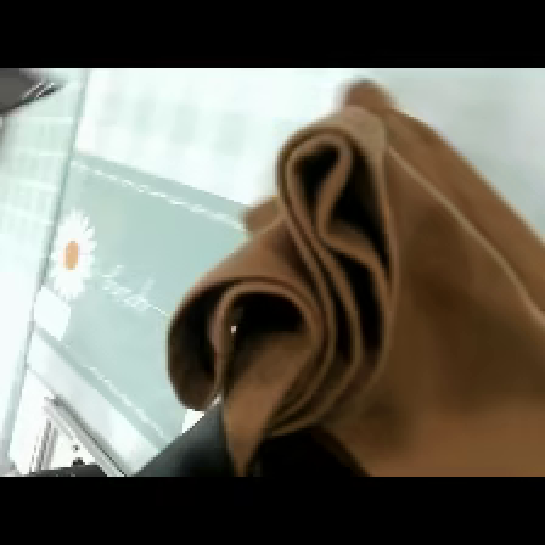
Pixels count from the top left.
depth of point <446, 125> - 14.3 in
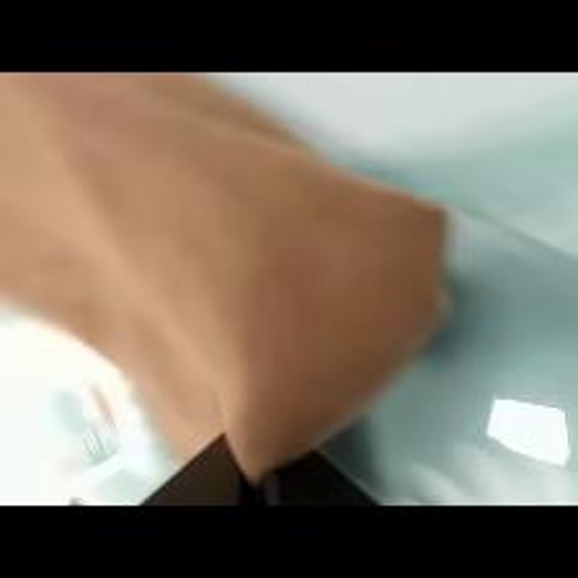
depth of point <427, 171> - 5.5 in
